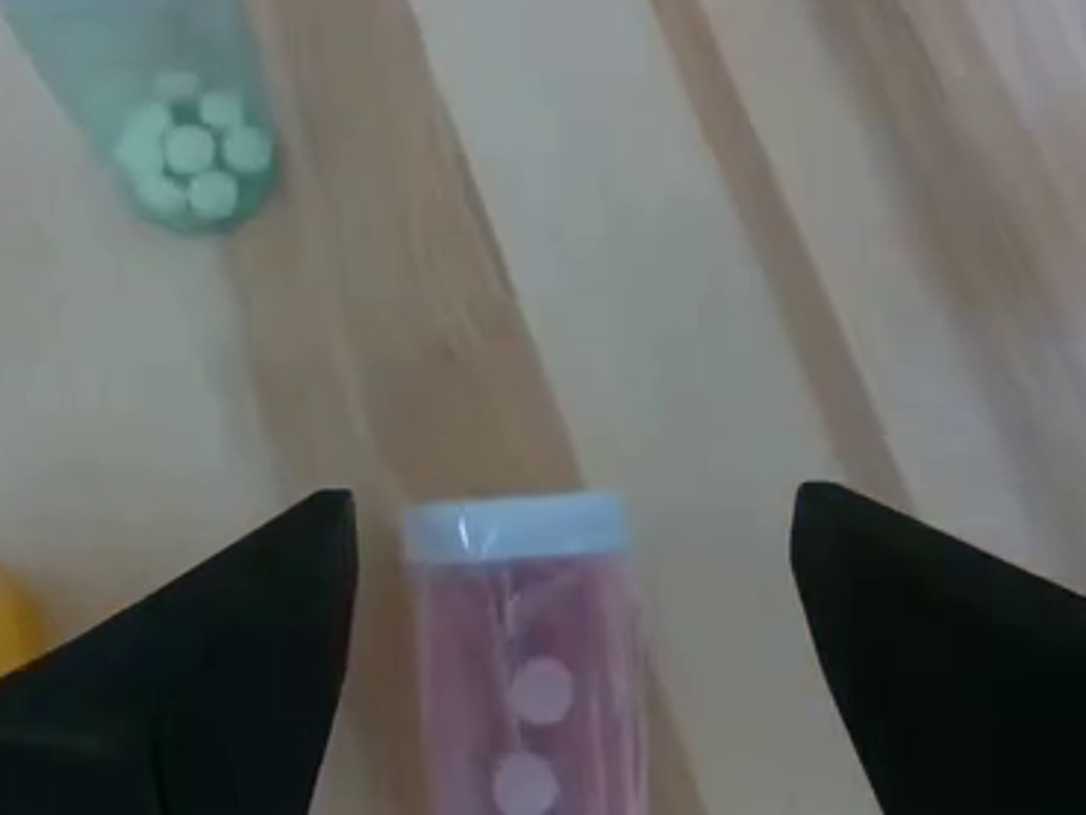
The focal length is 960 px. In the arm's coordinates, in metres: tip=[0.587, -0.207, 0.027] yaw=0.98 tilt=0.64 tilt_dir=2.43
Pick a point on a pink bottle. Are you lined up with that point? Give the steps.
Pink bottle: at (528, 704)
Where the gripper would land if lowered straight down: (553, 539)
Gap right in the image ≈ -0.003 m
Gap up in the image ≈ -0.020 m
Image right, in the arm's axes = (cos(yaw), sin(yaw)) = (cos(0.98), sin(0.98)) = (0.557, 0.830)
Image up, in the arm's axes = (-sin(yaw), cos(yaw)) = (-0.830, 0.557)
Move = gap right × image right + gap up × image up = -0.003 × (0.557, 0.830) + (-0.020) × (-0.830, 0.557) = (0.015, -0.014) m
Goal = tip + move = (0.587, -0.207) + (0.015, -0.014) = (0.602, -0.221) m
Length of the move = √(0.015² + (-0.014)²) = 0.021 m
Lined up (within 0.02 m)? 0.021 ≥ 0.02, so no
